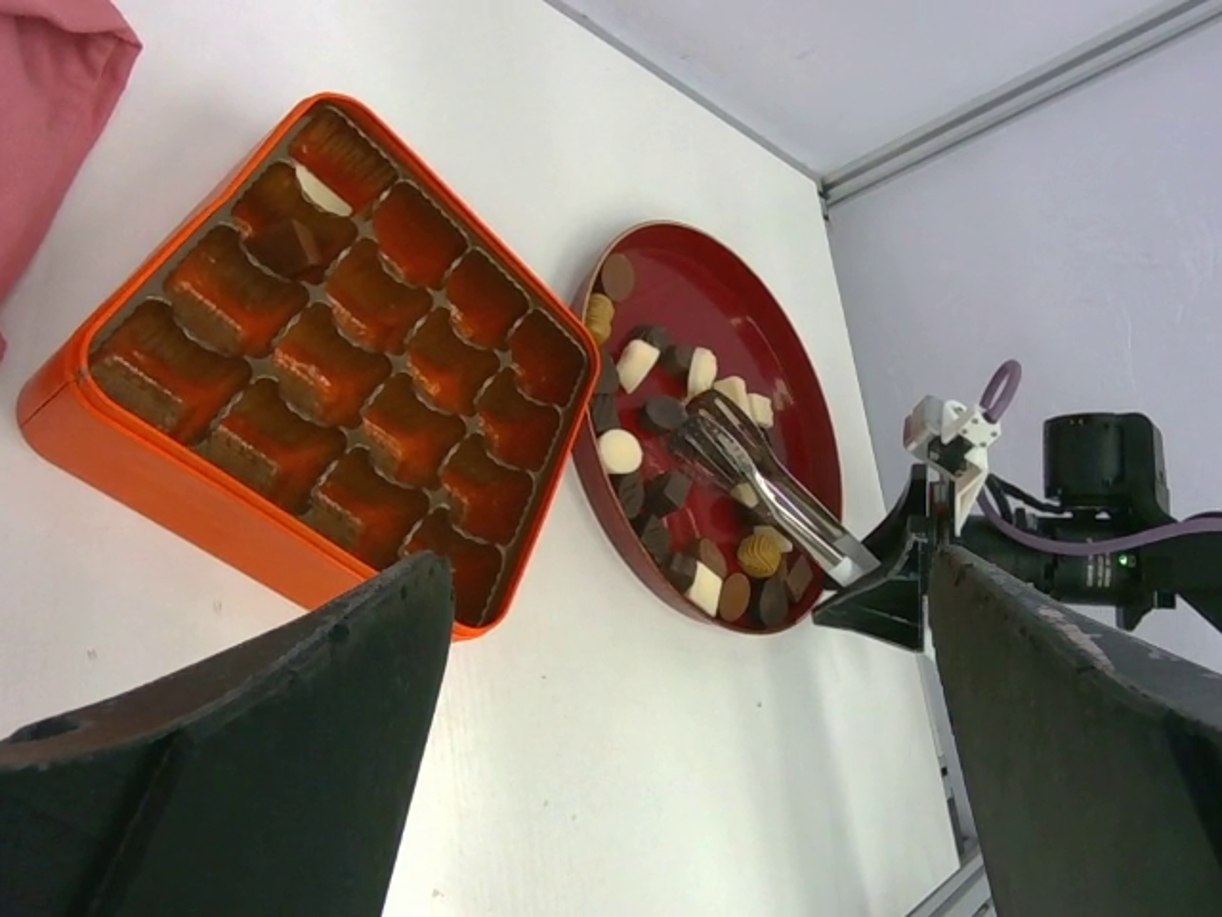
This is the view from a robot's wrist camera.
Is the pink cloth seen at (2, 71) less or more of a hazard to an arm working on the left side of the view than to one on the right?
more

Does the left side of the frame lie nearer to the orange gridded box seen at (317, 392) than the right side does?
yes

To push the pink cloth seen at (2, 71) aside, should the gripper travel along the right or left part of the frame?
left

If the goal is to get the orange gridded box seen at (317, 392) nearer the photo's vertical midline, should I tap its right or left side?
left

